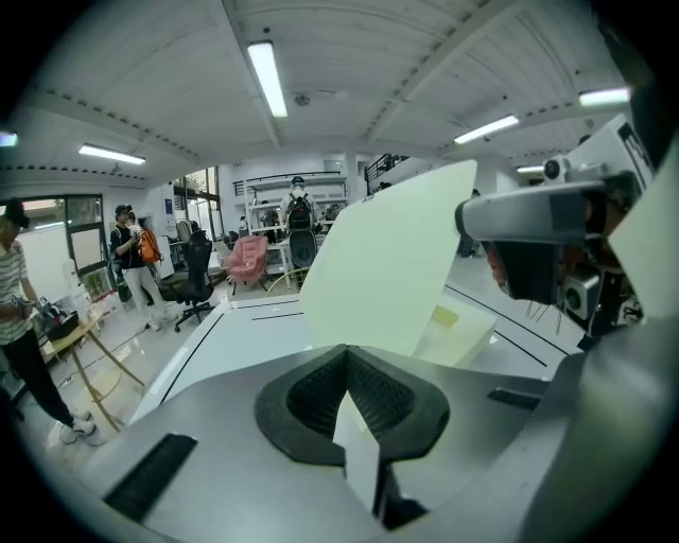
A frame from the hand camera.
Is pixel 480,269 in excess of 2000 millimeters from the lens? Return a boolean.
true
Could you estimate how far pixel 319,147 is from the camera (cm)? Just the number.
286.5
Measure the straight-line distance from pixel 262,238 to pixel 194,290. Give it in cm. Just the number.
154.7
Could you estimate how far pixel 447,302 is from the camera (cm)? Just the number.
37.6
